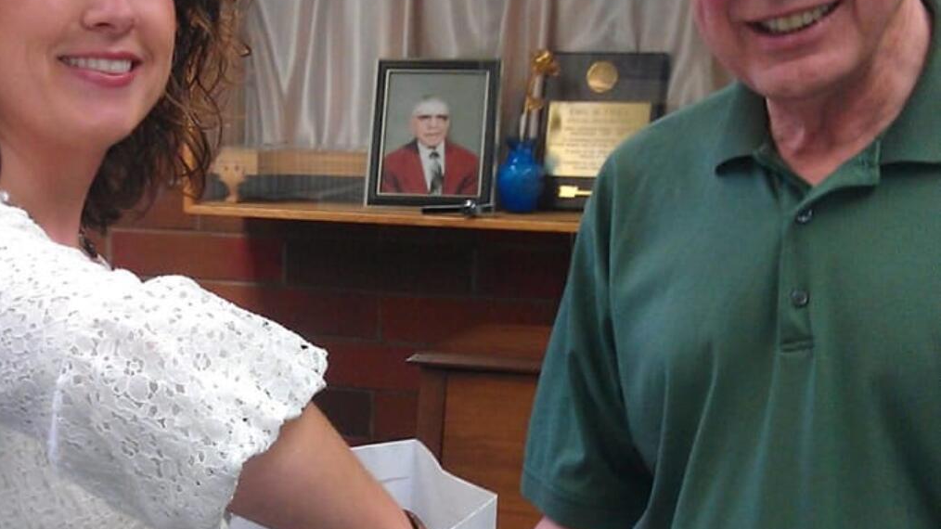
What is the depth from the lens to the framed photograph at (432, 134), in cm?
236.1
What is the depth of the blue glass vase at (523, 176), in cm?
226.8
